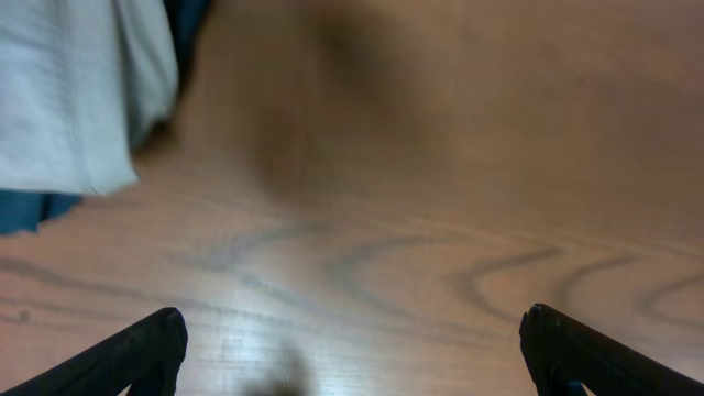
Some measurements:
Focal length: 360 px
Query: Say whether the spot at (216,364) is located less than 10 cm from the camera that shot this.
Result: no
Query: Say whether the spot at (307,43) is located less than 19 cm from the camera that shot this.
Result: no
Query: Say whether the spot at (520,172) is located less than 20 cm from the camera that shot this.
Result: no
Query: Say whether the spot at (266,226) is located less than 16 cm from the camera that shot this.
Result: no
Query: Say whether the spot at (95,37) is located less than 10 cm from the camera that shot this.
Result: no
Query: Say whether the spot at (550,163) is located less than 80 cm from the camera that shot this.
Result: yes
